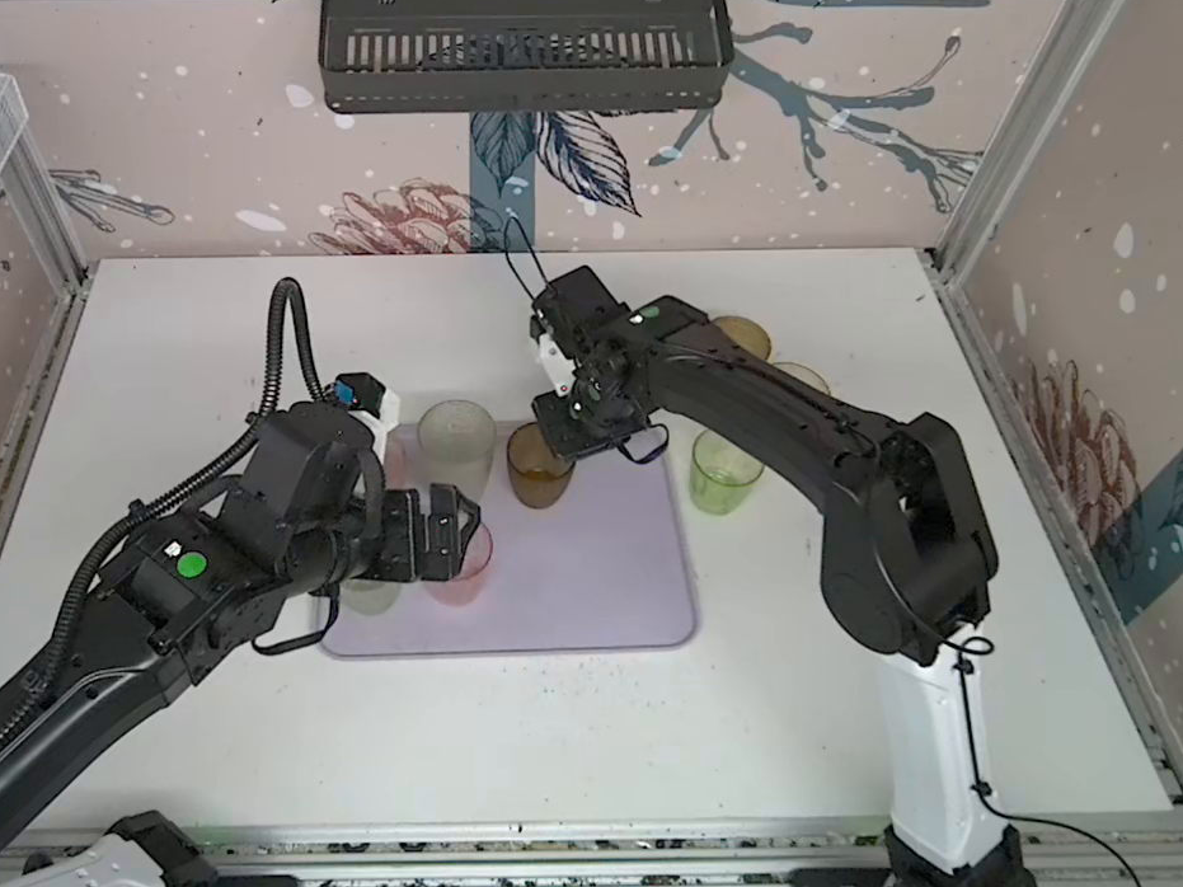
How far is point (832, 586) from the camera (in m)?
0.579
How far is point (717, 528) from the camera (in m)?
0.969
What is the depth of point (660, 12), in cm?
93.8
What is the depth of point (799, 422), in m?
0.599
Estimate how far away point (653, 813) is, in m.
0.810
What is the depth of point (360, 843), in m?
0.809
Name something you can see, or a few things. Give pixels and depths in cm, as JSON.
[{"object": "black hanging wire basket", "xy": [384, 50], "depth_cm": 94.7}]
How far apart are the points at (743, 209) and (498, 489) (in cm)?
51.7
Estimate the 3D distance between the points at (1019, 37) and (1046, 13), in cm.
3.6
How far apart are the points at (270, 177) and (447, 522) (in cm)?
65.9
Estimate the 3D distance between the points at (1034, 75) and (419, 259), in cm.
76.2
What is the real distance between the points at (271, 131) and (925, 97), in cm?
77.9
